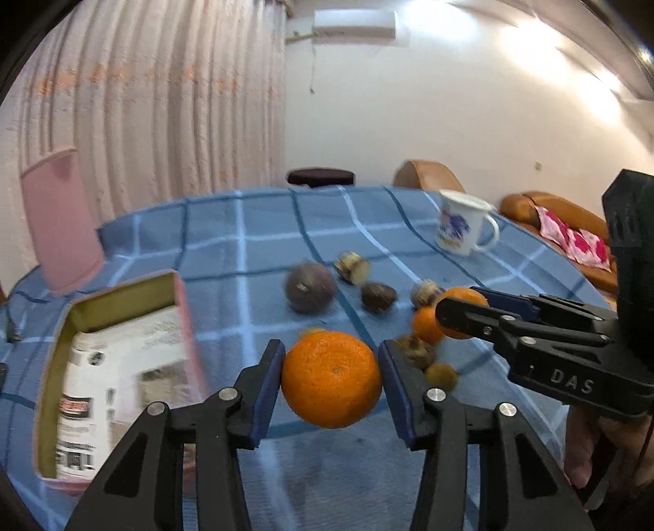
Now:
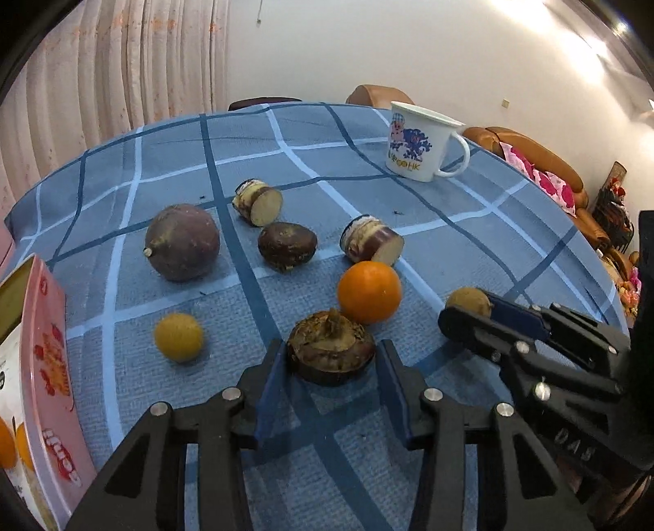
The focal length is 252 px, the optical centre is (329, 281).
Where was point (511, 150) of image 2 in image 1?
[546, 213]
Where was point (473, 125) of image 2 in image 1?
[510, 191]
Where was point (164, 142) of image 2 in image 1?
[262, 208]
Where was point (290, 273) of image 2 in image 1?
[381, 315]
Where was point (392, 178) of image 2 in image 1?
[440, 254]
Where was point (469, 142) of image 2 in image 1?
[499, 219]
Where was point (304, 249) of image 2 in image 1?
[391, 299]
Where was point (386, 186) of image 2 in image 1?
[436, 260]
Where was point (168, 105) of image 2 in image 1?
[232, 165]
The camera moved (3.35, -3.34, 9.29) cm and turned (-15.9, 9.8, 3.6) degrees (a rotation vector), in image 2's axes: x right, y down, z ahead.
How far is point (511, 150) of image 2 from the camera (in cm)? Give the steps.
Match in image 1: (546, 213)
Lens distortion: too large to triangulate
Depth ≈ 158.9 cm
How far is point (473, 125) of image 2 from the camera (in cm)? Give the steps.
Match in image 1: (510, 191)
Lens distortion: too large to triangulate
Depth ≈ 190.7 cm
